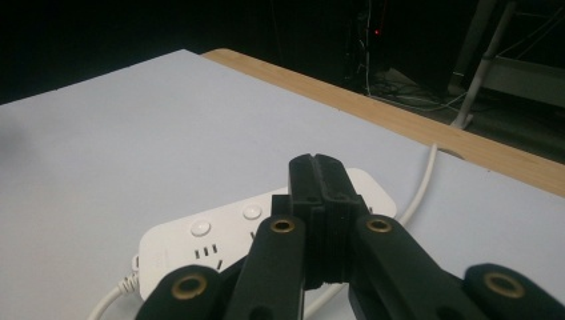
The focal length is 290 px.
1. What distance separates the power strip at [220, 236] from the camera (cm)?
22.2 centimetres.
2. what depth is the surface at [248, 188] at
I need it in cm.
30.3 centimetres.
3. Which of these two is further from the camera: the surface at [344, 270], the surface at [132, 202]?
The surface at [132, 202].
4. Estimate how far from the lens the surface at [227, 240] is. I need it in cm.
21.9 centimetres.
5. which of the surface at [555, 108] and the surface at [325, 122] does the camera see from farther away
The surface at [555, 108].
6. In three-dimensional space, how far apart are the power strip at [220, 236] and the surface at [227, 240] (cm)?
0.7 centimetres.
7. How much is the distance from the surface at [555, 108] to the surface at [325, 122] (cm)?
190.5 centimetres.
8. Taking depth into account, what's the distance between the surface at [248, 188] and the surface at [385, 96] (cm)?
192.4 centimetres.
